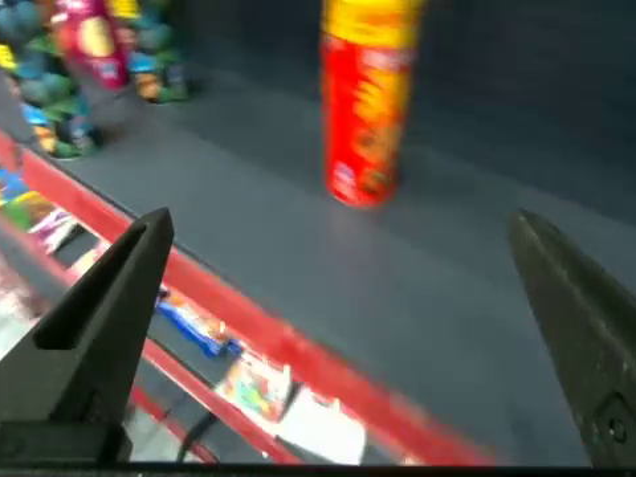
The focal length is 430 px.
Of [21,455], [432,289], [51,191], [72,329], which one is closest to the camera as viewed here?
[21,455]

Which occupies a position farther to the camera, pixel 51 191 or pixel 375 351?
pixel 51 191

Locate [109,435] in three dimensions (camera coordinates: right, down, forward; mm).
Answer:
(-31, 29, 63)

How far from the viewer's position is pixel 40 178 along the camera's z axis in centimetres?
51.2

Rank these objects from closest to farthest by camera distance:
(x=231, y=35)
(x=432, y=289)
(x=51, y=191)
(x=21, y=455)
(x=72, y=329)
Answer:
(x=21, y=455) → (x=72, y=329) → (x=432, y=289) → (x=51, y=191) → (x=231, y=35)

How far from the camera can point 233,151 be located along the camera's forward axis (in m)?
0.529

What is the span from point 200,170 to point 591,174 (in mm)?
417

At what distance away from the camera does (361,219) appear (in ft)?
1.477

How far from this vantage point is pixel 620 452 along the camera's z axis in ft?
0.256

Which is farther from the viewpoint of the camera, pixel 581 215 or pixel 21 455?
pixel 581 215

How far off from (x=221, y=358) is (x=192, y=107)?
0.441 meters

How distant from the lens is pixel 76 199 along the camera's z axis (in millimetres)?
482

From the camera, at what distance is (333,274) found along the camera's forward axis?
0.398m

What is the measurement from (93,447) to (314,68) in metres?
0.585

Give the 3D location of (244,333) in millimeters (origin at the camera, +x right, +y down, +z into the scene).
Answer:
(-66, 86, 390)

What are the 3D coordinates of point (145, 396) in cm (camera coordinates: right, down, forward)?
(-47.0, 43.2, 116.6)

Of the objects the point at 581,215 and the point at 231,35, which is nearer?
the point at 581,215

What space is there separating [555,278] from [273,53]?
589 mm

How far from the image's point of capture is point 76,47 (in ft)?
2.092

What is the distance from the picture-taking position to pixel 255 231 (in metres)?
0.437

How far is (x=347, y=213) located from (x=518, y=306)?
7.15 inches

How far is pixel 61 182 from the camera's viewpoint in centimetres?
49.0

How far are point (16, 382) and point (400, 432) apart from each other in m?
0.300
